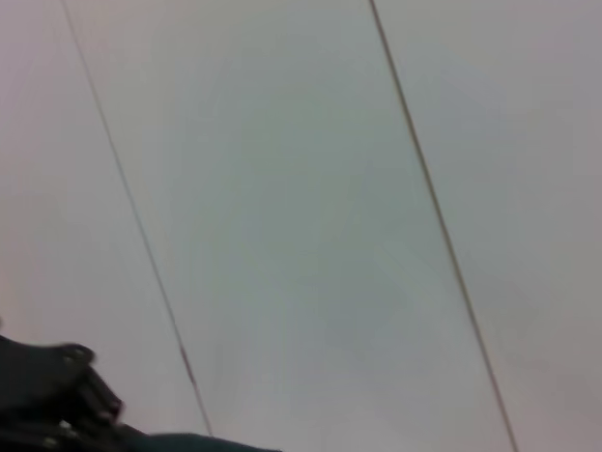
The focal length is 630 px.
Q: Order the surface at 294,250 and the surface at 434,85 by distance to the camera: which is closest? Answer in a sentence.
A: In this photo, of the surface at 294,250 and the surface at 434,85, the one closer to the camera is the surface at 434,85.
Q: Order the surface at 304,105 and the surface at 555,33 by distance to the camera: which is closest? Answer in a sentence.
A: In this photo, of the surface at 304,105 and the surface at 555,33, the one closer to the camera is the surface at 555,33.
Q: Please tell me the depth of the surface at 439,84 as seen from the camera. A rough figure will do. Answer in a sentence.
A: The z-distance from the camera to the surface at 439,84 is 16 inches.
